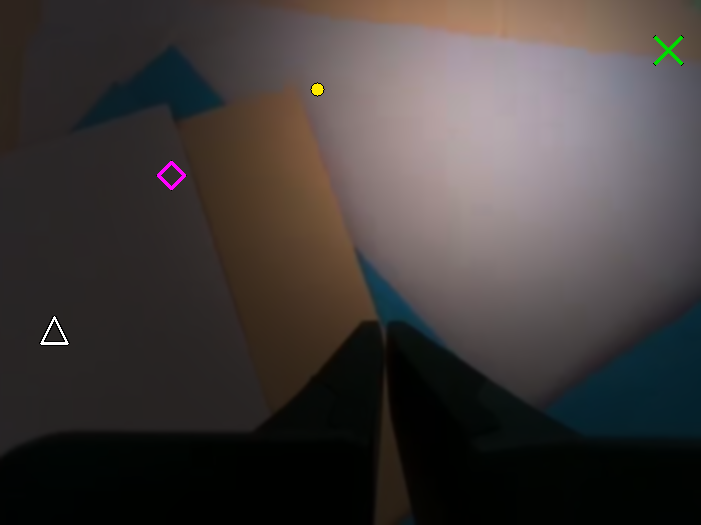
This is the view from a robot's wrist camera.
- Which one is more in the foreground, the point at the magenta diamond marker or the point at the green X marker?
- the point at the magenta diamond marker
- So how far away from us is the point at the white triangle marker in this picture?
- 14.5 centimetres
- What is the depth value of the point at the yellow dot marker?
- 16.3 centimetres
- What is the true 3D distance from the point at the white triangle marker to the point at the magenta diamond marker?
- 6.1 centimetres
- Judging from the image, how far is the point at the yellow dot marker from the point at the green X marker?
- 13.1 centimetres
